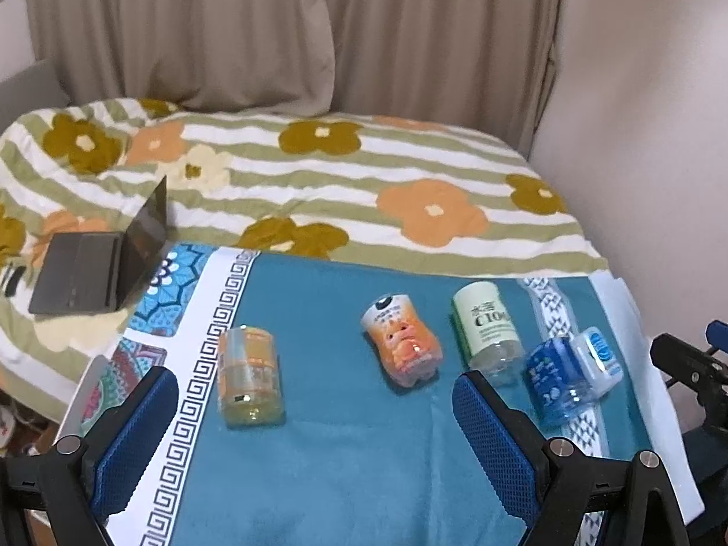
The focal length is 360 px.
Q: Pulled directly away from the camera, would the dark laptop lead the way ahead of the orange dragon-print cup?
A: yes
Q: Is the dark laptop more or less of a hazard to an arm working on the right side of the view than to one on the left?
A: less
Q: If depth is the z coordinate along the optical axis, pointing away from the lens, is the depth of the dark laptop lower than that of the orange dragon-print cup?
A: no
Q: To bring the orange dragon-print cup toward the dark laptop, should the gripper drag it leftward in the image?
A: yes
